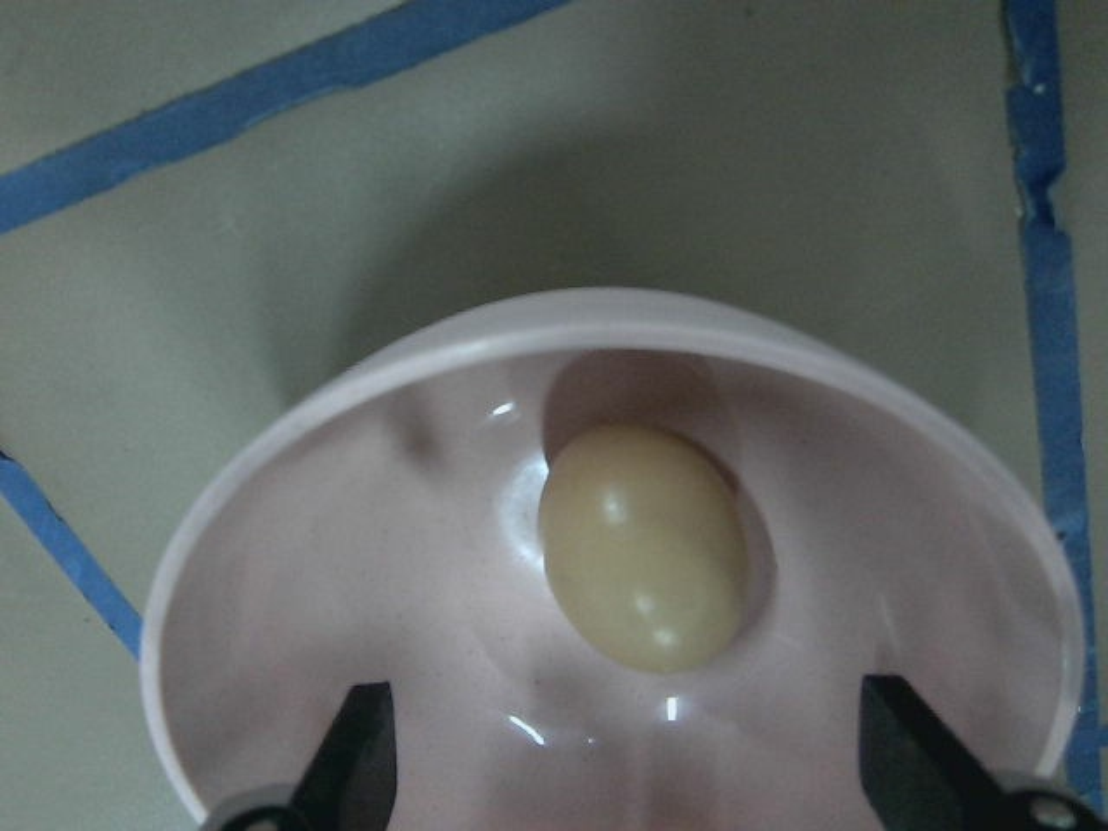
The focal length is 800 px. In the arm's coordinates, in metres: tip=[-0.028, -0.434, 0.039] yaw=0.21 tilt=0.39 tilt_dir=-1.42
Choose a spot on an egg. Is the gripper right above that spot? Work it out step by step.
Egg: at (641, 532)
Spot straight below the gripper: (618, 665)
Gap right in the image ≈ 0.005 m
Gap up in the image ≈ 0.032 m
Image right, in the arm's axes = (cos(yaw), sin(yaw)) = (cos(0.21), sin(0.21)) = (0.978, 0.208)
Image up, in the arm's axes = (-sin(yaw), cos(yaw)) = (-0.208, 0.978)
Move = gap right · image right + gap up · image up = 0.005 · (0.978, 0.208) + 0.032 · (-0.208, 0.978) = (-0.002, 0.032) m
Target = tip + move = (-0.028, -0.434) + (-0.002, 0.032) = (-0.030, -0.402) m
Distance to move = √((-0.002)² + 0.032²) = 0.032 m
Lined up (within 0.02 m)? 0.032 ≥ 0.02, so no
